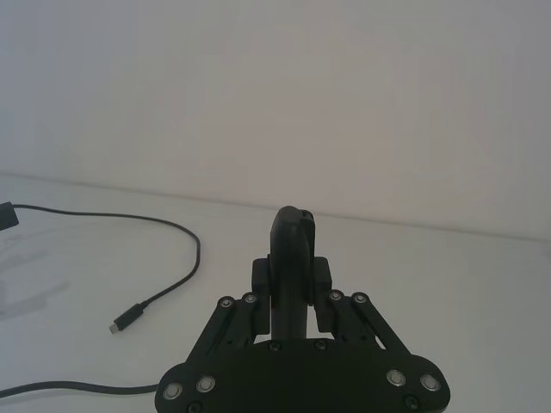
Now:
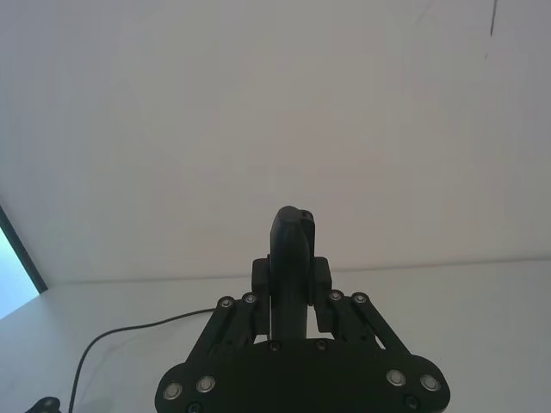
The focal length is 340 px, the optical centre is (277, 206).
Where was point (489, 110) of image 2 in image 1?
[466, 75]
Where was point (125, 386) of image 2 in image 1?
[31, 267]
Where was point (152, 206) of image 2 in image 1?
[98, 95]
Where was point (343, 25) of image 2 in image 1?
out of view
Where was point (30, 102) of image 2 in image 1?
out of view
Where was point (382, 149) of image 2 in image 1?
[357, 90]
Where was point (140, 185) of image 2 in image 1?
[88, 66]
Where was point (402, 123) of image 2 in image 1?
[383, 67]
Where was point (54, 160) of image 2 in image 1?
out of view
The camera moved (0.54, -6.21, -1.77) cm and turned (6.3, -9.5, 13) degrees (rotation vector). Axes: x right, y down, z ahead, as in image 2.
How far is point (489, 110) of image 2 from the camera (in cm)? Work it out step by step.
Match in image 1: (466, 75)
Lens distortion: small
With the camera's turn undone = (466, 75) rotated by (-6.3, 9.5, -13) degrees = (503, 58)
Shift in y = 58 - 110 = -52 px
Pixels from centre = 58 - 206 = -148 px
Depth = (focal length · move down - pixels from centre · move ahead) / shift = (340 · (-6.21) - (-148) · (-1.77)) / (-52) = (-2111.4 - 261.96) / (-52) = -2373.36 / (-52) = 45.6 cm
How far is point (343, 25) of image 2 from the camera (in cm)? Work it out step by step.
Match in image 1: out of view, so can't triangulate
Estimated depth ≈ 45.9 cm
